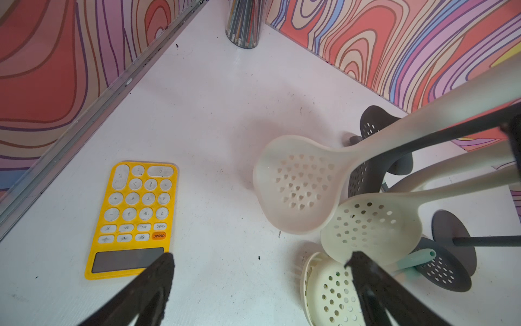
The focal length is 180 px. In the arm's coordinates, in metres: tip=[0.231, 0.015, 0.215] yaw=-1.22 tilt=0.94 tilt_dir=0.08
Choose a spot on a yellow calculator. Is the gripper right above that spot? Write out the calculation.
Yellow calculator: at (135, 217)
Where the gripper would land: (214, 253)
Offset right in the image: about -0.109 m
Offset up in the image: about 0.041 m
Image right, in the arm's axes = (cos(yaw), sin(yaw)) = (cos(-1.22), sin(-1.22)) = (0.344, -0.939)
Image up, in the arm's axes = (-sin(yaw), cos(yaw)) = (0.939, 0.344)
Move = offset right * image right + offset up * image up = -0.109 * (0.344, -0.939) + 0.041 * (0.939, 0.344) = (0.001, 0.116) m
Target = tip + move = (0.231, 0.015) + (0.001, 0.116) = (0.232, 0.131) m
Distance to move = sqrt(0.001^2 + 0.116^2) = 0.116 m
Lined up (within 0.02 m)? 0.116 >= 0.02, so no
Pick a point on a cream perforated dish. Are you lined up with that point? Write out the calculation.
Cream perforated dish: at (329, 290)
Where the gripper would land: (214, 253)
Offset right in the image: about 0.157 m
Offset up in the image: about -0.045 m
Image right, in the arm's axes = (cos(yaw), sin(yaw)) = (cos(-1.22), sin(-1.22)) = (0.344, -0.939)
Image up, in the arm's axes = (-sin(yaw), cos(yaw)) = (0.939, 0.344)
Move = offset right * image right + offset up * image up = 0.157 * (0.344, -0.939) + (-0.045) * (0.939, 0.344) = (0.012, -0.163) m
Target = tip + move = (0.231, 0.015) + (0.012, -0.163) = (0.243, -0.148) m
Distance to move = sqrt(0.012^2 + (-0.163)^2) = 0.163 m
Lined up (within 0.02 m)? 0.163 >= 0.02, so no
